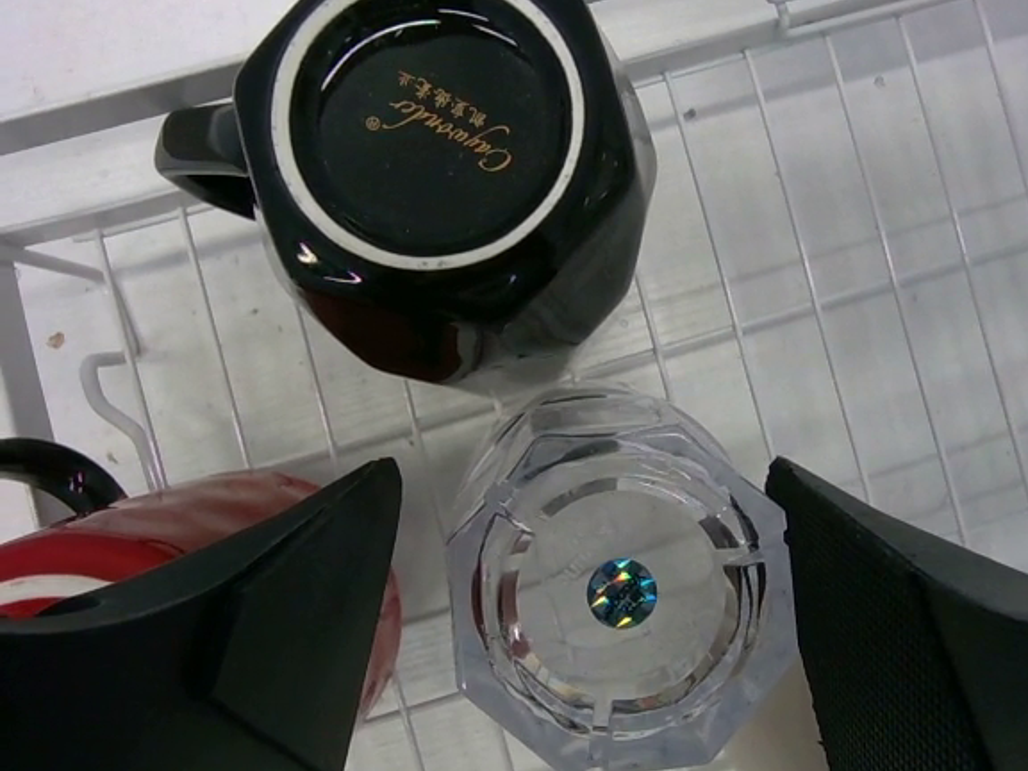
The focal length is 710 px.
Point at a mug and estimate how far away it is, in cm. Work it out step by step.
Position in the image: (431, 136)
Edge pixels: (292, 9), (610, 309)
Size in the image = √((610 - 292)² + (309 - 9)²) = 437 px
Actual size ≈ 7.1 cm
Depth = focal length × actual size / size in the image = 710 × 7.1 / 437 = 11.5 cm
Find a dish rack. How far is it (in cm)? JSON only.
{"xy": [886, 295], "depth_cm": 26.7}
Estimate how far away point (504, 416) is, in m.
0.258
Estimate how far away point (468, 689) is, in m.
0.124
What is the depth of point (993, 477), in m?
0.268
